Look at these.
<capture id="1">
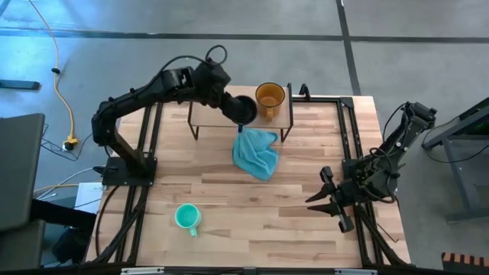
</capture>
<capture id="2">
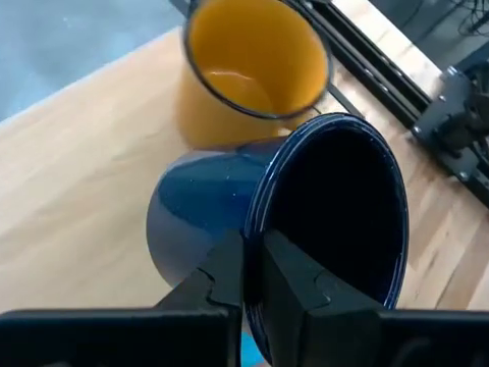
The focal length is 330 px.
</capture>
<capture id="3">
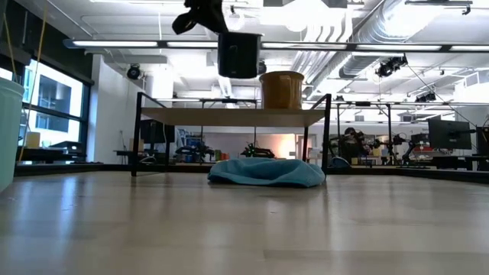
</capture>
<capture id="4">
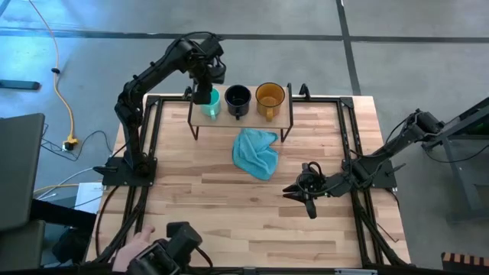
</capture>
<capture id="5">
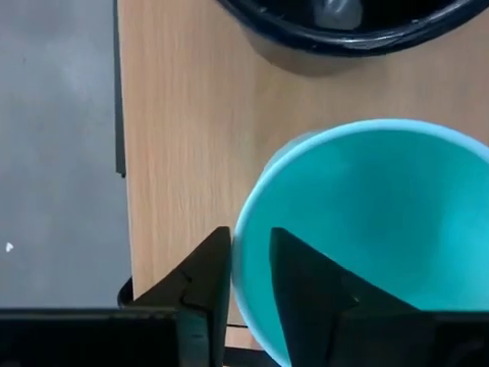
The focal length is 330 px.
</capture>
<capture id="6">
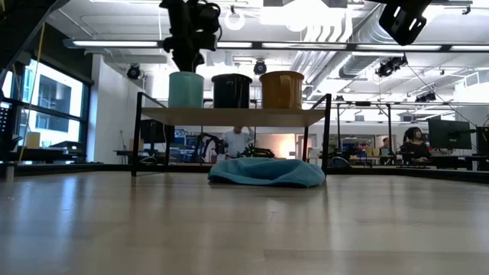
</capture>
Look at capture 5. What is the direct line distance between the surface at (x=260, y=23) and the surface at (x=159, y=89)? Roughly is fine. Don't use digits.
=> one hundred four millimetres
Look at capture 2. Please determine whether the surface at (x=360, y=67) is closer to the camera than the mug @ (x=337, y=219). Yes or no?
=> no
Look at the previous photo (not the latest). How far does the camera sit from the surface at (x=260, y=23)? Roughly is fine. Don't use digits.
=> ninety-three millimetres
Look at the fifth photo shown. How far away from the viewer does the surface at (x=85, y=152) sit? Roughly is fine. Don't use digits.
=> one thousand sixty-four millimetres
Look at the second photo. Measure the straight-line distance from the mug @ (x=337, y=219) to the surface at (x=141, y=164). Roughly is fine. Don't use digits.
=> one hundred eighty-two millimetres
